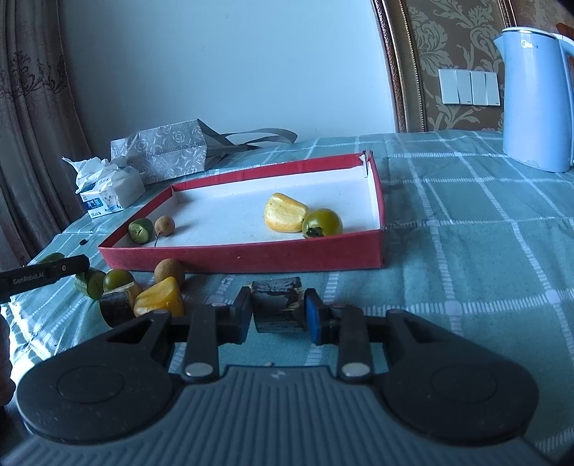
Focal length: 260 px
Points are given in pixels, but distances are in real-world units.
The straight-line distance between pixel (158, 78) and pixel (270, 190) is 74.6 cm.
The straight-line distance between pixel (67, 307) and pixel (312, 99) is 73.7 cm.
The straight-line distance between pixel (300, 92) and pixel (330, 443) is 78.3 cm.
